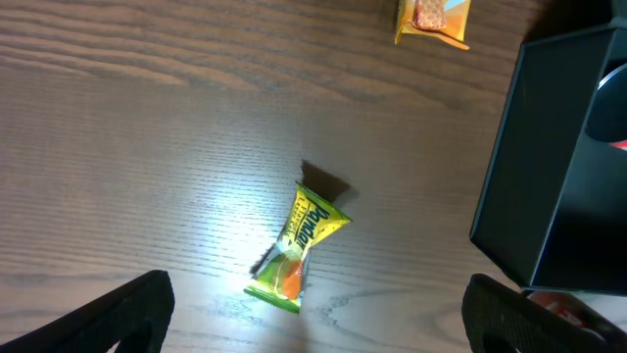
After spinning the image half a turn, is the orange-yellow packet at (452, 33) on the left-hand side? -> yes
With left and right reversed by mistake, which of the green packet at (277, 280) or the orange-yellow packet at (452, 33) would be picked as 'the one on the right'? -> the green packet
